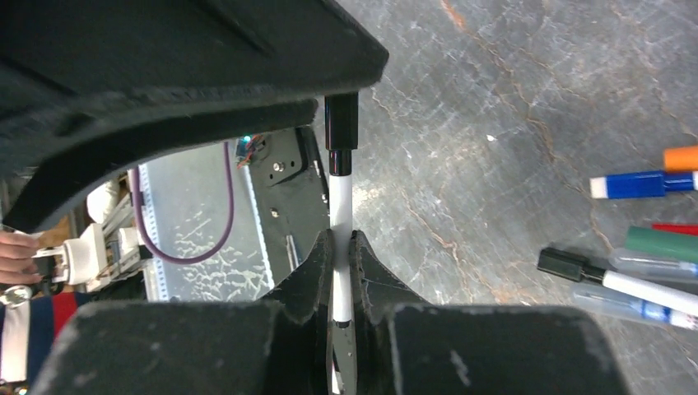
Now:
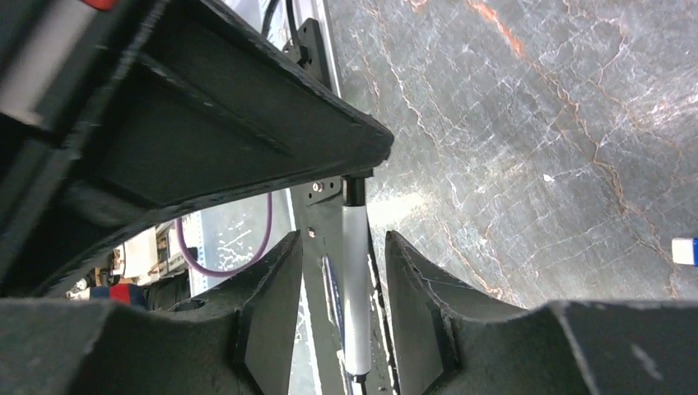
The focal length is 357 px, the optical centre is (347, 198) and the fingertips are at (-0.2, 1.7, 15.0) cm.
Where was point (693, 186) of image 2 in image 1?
[604, 133]
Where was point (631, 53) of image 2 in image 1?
[553, 24]
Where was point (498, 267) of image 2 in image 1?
[452, 223]
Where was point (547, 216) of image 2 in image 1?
[492, 171]
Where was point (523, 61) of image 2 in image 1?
[465, 34]
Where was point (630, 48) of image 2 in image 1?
[552, 20]
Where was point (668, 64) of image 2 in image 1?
[581, 32]
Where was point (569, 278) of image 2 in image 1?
[512, 224]
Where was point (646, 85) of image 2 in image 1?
[565, 50]
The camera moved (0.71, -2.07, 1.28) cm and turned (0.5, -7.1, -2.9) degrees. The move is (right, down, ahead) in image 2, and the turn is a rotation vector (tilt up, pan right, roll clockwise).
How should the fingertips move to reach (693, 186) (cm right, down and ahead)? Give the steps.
In image 1: (604, 133)
Lens distortion: small
Without the rotation = (604, 133) rotated by (-0.5, 7.1, 2.9) degrees = (681, 145)
Shift in y = 145 - 186 = -41 px
Pixels from centre = 145 - 198 = -53 px
Depth = (focal length · move down - pixels from centre · move ahead) / shift = (357 · (-2.07) - (-53) · 1.28) / (-41) = (-738.99 - (-67.84)) / (-41) = -671.15 / (-41) = 16.4 cm
Right of the camera ≈ 16.1 cm
Down from the camera ≈ -0.6 cm
From the fingertips = (right, down, depth) - fingertips = (16.1, -0.6, 16.4) - (-0.2, 1.7, 15.0) = (16.3, -2.3, 1.4) cm
Is that point where the fingertips would close? no
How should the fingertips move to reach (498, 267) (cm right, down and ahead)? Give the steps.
In image 1: (452, 223)
Lens distortion: small
Without the rotation = (452, 223) rotated by (-0.5, 7.1, 2.9) degrees = (501, 234)
Shift in y = 234 - 267 = -33 px
Pixels from centre = 234 - 198 = 36 px
Depth = (focal length · move down - pixels from centre · move ahead) / shift = (357 · (-2.07) - 36 · 1.28) / (-33) = (-738.99 - 46.08) / (-33) = -785.07 / (-33) = 23.8 cm
Right of the camera = (x - centre x) · depth / focal length = (498 - 347) · 23.8 / 357 = 10.1 cm
Down from the camera = (y - centre y) · depth / focal length = (267 - 198) · 23.8 / 357 = 4.6 cm
From the fingertips = (right, down, depth) - fingertips = (10.1, 4.6, 23.8) - (-0.2, 1.7, 15.0) = (10.3, 2.9, 8.8) cm
Is that point where the fingertips would close? no
